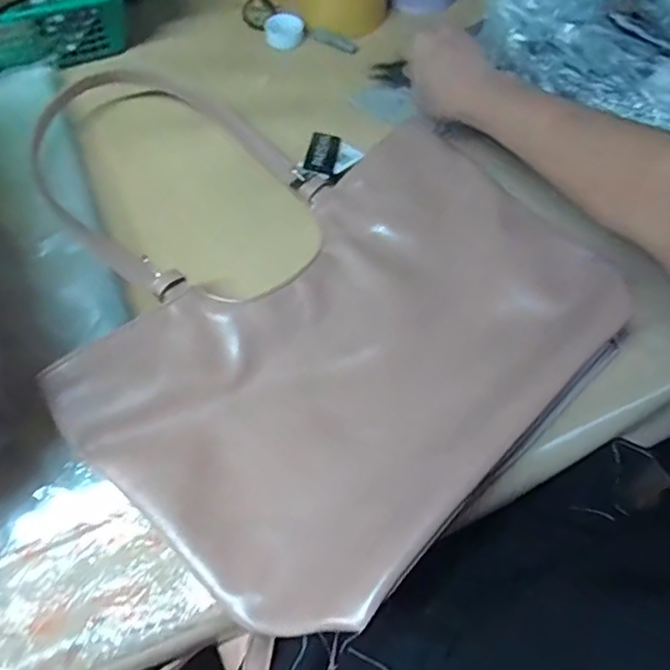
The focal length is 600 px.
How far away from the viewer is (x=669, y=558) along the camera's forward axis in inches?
10.03

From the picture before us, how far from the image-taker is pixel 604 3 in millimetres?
602

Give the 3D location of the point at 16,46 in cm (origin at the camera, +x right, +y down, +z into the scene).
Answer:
(-32.3, -29.2, 60.5)

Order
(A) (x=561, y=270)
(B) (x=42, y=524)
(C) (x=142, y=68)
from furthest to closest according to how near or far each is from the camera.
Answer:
(C) (x=142, y=68) → (A) (x=561, y=270) → (B) (x=42, y=524)

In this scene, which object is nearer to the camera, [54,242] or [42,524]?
[42,524]

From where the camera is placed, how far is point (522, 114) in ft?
1.542

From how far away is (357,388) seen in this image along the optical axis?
0.450m

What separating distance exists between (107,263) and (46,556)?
234 millimetres

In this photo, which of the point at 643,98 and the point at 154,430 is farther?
the point at 643,98

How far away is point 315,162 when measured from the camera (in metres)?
0.556

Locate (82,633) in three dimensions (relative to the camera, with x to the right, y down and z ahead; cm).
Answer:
(-15.2, 18.0, 36.1)

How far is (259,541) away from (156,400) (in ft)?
0.395

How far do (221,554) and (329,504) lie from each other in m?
0.075

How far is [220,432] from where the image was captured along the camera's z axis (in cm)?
41.5

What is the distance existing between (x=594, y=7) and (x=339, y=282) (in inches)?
15.62

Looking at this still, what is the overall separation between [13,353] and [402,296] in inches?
12.15

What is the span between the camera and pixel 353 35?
2.170 feet

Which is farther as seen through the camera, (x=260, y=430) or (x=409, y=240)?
(x=409, y=240)

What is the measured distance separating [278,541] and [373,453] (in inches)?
3.54

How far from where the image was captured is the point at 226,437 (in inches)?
16.28

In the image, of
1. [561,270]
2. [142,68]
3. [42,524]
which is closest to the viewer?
[42,524]

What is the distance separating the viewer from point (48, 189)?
539mm

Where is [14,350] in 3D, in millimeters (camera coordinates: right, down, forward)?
(-247, 12, 460)
